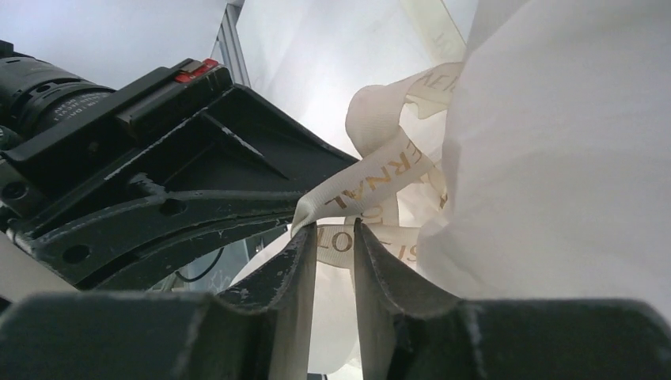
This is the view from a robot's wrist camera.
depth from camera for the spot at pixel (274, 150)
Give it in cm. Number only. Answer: 15.1
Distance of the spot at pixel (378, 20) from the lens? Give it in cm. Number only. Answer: 28.9
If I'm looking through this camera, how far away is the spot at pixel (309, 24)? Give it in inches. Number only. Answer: 15.0
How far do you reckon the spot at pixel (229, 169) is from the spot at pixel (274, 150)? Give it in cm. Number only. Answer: 2.1
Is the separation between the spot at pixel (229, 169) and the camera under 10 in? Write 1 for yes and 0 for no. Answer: 1
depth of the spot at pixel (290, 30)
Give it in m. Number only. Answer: 0.419
